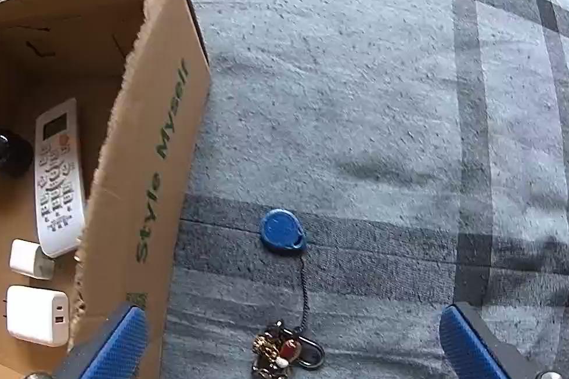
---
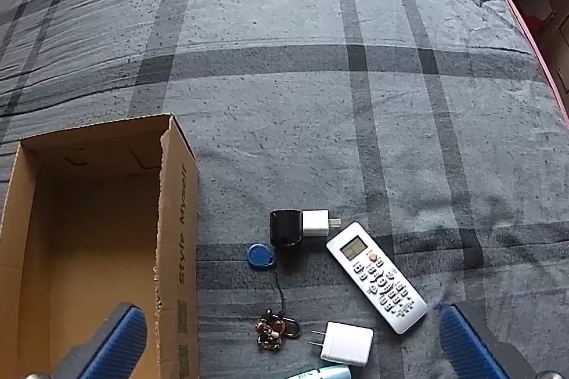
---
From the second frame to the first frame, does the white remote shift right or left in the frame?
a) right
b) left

b)

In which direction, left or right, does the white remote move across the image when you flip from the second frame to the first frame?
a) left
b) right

a)

